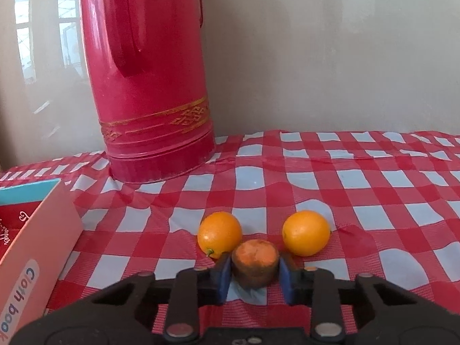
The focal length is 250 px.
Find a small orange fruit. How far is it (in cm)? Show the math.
Location: (305, 232)
Endpoints: (284, 244), (327, 221)
Size in pixels = √((327 - 284)² + (244 - 221)²) = 49 px
True size ≈ 3.2 cm
Depth = focal length · true size / size in pixels = 250 · 3.2 / 49 = 16.3 cm
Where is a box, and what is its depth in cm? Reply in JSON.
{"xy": [40, 225], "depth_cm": 13.6}
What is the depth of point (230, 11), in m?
0.285
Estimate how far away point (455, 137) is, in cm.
34.9
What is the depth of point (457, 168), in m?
0.257
